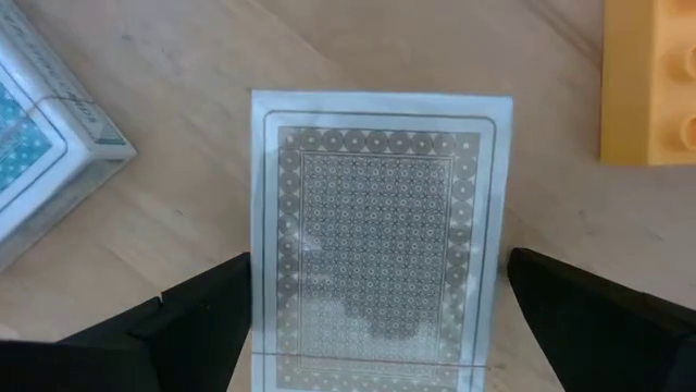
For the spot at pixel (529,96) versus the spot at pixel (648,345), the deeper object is the spot at pixel (529,96).
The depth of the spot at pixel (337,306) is 97 mm.
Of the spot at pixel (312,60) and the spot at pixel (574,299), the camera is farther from the spot at pixel (312,60).
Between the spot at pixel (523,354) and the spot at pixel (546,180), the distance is 57 mm.
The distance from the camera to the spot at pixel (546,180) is 106 mm.
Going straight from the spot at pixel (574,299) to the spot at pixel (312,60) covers 93 mm.
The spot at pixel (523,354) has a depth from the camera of 114 mm.
